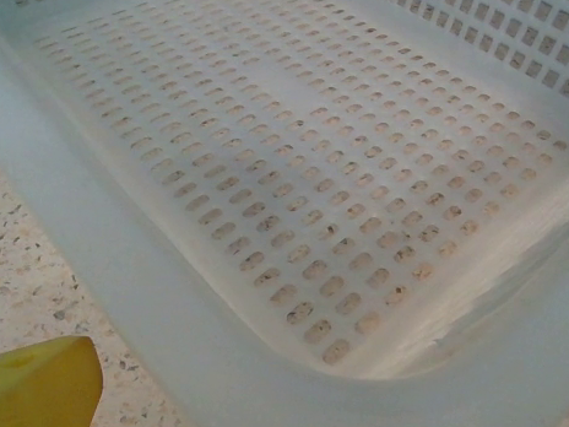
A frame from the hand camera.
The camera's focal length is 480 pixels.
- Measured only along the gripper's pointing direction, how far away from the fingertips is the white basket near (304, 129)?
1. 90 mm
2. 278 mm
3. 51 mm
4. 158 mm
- 4
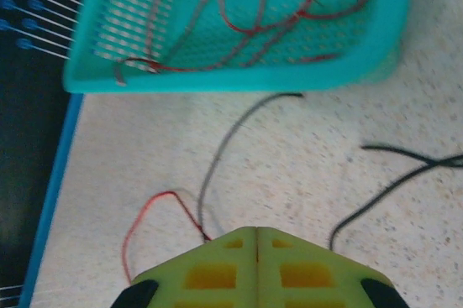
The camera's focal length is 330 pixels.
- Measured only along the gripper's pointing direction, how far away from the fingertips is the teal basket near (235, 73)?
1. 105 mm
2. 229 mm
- 1
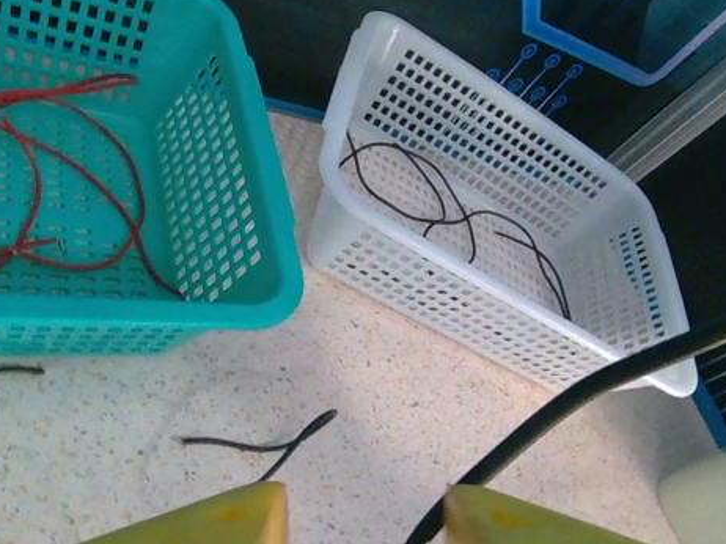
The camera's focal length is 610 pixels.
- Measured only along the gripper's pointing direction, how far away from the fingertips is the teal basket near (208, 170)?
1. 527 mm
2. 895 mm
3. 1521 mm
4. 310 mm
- 4
